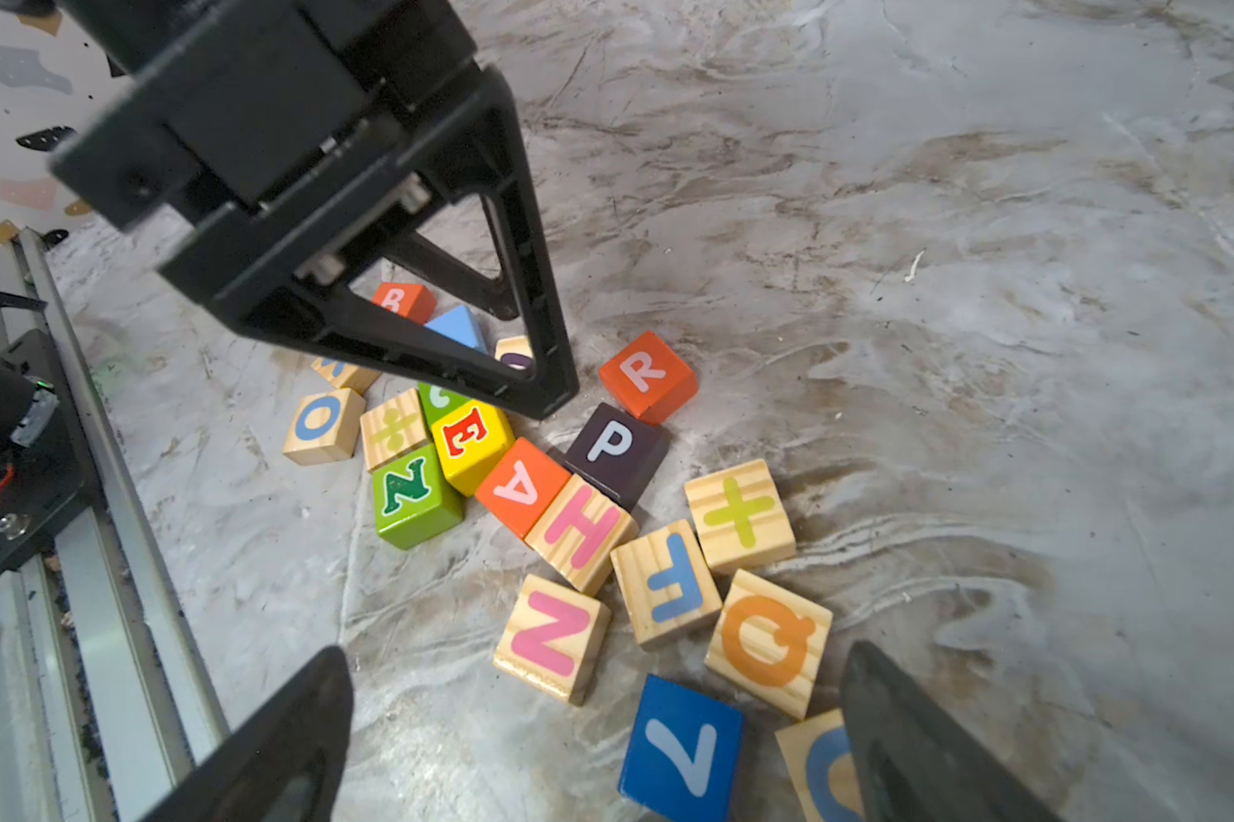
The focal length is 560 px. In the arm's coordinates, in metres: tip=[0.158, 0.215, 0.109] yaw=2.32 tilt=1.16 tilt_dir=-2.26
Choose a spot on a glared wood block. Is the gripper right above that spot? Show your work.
Glared wood block: pixel (557, 623)
Going straight down, the gripper lands at: (682, 737)
Error right in the picture ≈ -0.039 m
Error up in the picture ≈ 0.030 m
Picture right, in the arm's axes = (cos(yaw), sin(yaw)) = (cos(2.32), sin(2.32)) = (-0.681, 0.732)
Picture up, in the arm's axes = (-sin(yaw), cos(yaw)) = (-0.732, -0.681)
Move = error right × picture right + error up × picture up = -0.039 × (-0.681, 0.732) + 0.030 × (-0.732, -0.681) = (0.005, -0.049) m
New position = tip + move = (0.158, 0.215) + (0.005, -0.049) = (0.163, 0.166) m
Length of the move = √(0.005² + (-0.049)²) = 0.049 m
Lined up (within 0.02 m)? 0.049 ≥ 0.02, so no
